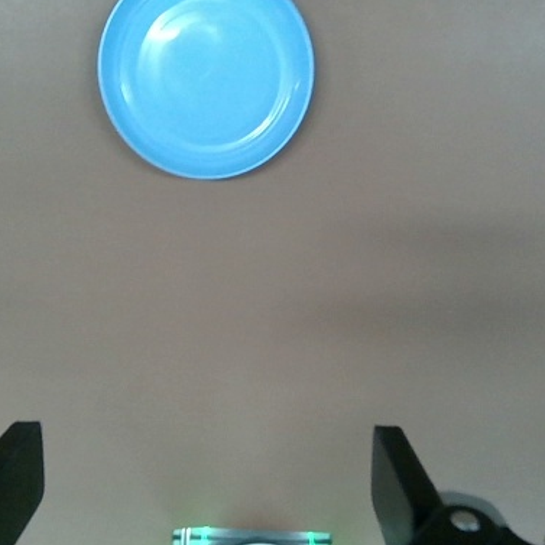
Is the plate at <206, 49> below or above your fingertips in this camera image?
above

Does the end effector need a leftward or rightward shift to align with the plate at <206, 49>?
left

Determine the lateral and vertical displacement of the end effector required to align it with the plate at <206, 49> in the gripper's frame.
left 1.1 inches, up 7.4 inches

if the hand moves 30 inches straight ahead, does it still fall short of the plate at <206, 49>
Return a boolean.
false

